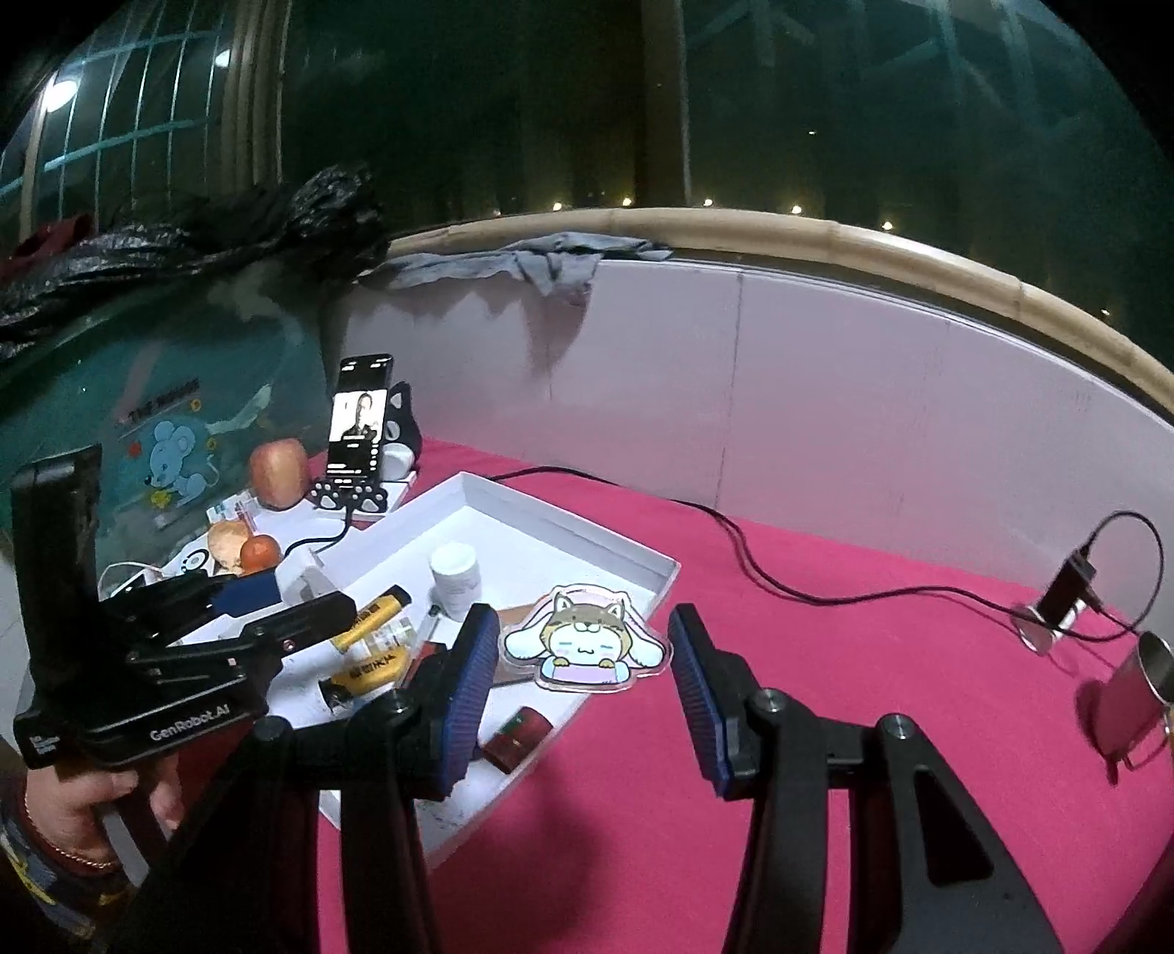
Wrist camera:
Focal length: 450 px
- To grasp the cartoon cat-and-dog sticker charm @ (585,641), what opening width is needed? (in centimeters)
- 3.1 cm
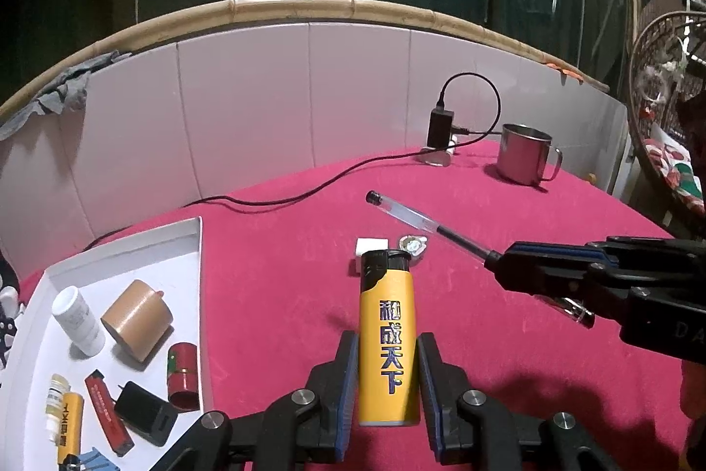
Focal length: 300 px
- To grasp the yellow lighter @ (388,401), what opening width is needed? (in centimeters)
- 2.2 cm
